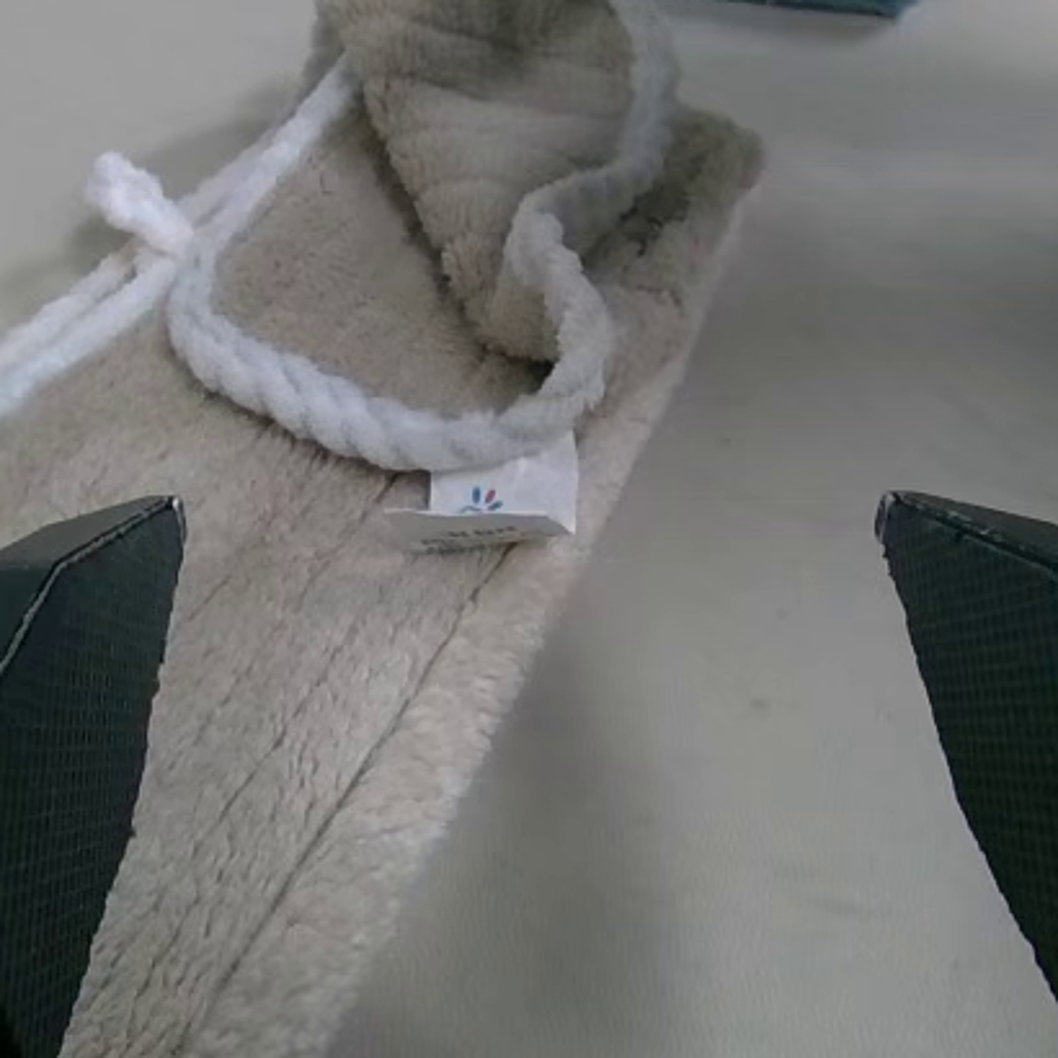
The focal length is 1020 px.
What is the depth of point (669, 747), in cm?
13.9
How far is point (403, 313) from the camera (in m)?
0.193
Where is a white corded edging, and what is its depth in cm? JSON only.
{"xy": [261, 375], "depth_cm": 16.9}
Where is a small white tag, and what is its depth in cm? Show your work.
Pixel: (519, 501)
Edges: (396, 536), (577, 482)
Size in pixels = sqrt((577 - 396)^2 + (536 - 482)^2) = 189 px
Real size: about 3.0 cm
Distance = focal length * real size / size in pixels = 1020 * 3.0 / 189 = 16.2 cm
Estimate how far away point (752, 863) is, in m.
0.129
